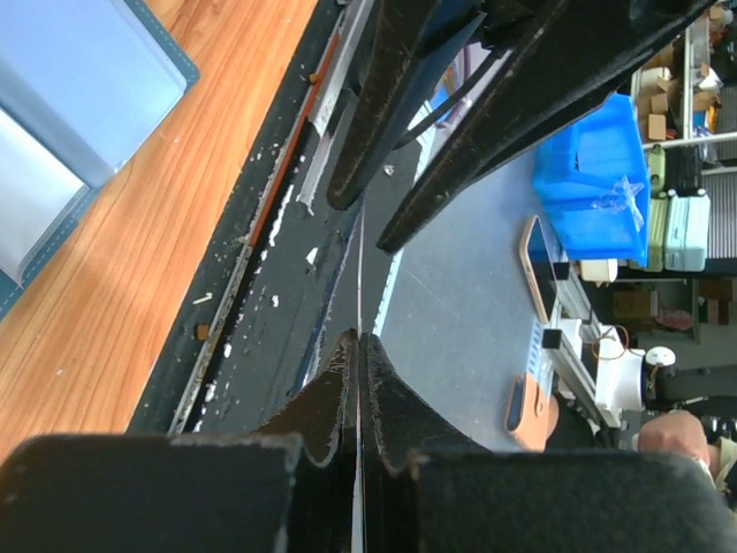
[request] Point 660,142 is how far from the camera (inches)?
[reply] It's 157.6 inches away.
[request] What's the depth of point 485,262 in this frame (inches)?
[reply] The camera is 21.5 inches from point 485,262.
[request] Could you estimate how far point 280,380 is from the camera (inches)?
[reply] It's roughly 11.7 inches from the lens.
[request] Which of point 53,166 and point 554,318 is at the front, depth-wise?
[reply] Point 53,166, it seems.
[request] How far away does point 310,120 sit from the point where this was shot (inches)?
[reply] 13.0 inches, roughly.
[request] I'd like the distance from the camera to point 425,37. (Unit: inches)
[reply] 4.1 inches, roughly.
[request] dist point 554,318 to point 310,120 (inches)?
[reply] About 21.5 inches, straight-line.
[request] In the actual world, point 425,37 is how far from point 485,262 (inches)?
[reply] Roughly 18.0 inches in a straight line.
